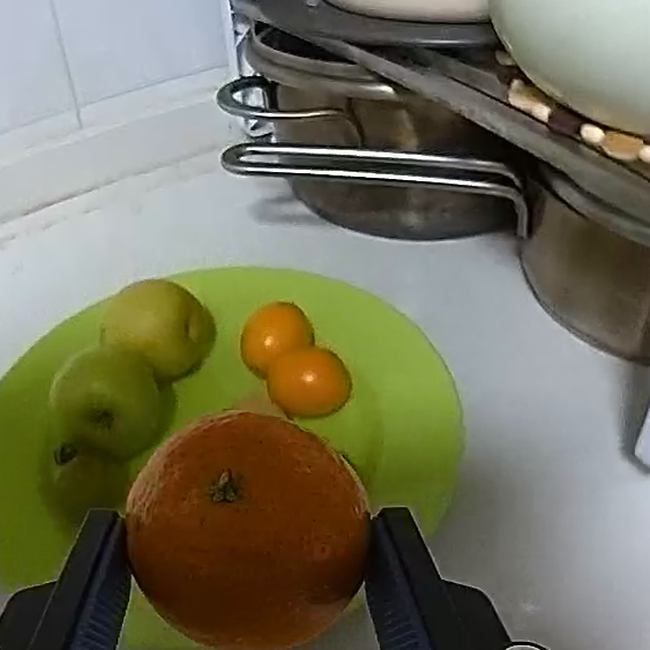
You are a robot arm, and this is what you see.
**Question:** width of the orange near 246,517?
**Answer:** I'd estimate 3.9 centimetres.

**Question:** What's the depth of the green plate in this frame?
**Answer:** The camera is 30.2 centimetres from the green plate.

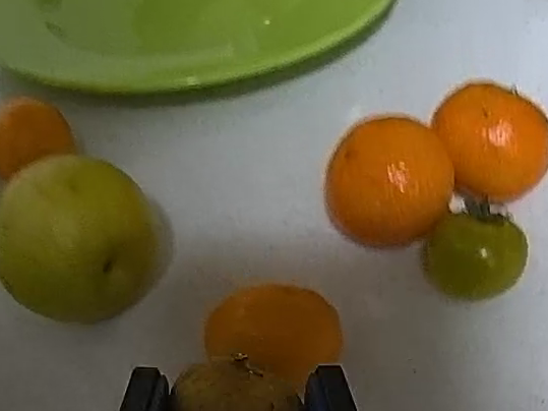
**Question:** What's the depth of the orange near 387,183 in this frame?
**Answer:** The camera is 17.6 centimetres from the orange near 387,183.

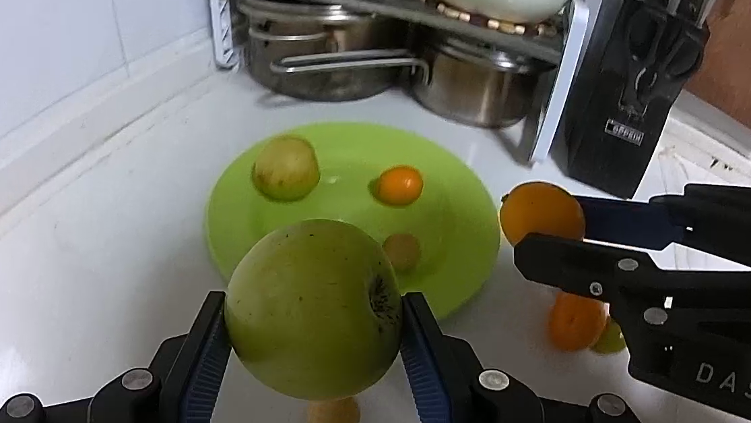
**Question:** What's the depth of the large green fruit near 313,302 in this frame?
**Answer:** The camera is 9.0 centimetres from the large green fruit near 313,302.

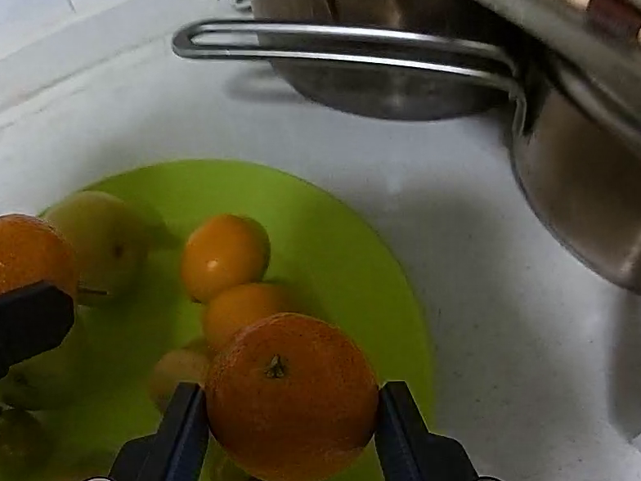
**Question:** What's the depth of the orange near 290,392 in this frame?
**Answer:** The camera is 10.4 centimetres from the orange near 290,392.

